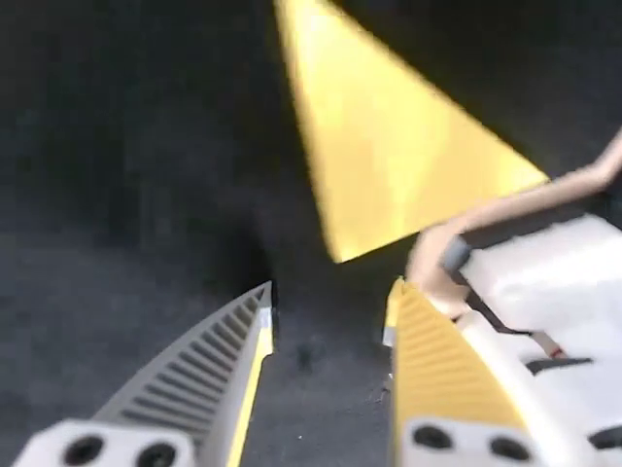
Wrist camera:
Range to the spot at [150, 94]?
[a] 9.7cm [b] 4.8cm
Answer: [a] 9.7cm
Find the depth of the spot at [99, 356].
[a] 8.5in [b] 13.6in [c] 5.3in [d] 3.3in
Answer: [c] 5.3in
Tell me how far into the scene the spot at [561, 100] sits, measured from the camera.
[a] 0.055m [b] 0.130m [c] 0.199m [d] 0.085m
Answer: [b] 0.130m
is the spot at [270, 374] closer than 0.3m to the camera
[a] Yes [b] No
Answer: [a] Yes
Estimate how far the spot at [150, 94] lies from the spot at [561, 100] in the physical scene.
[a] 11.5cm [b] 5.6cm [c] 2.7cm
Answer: [a] 11.5cm
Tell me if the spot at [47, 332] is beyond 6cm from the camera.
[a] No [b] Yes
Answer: [b] Yes
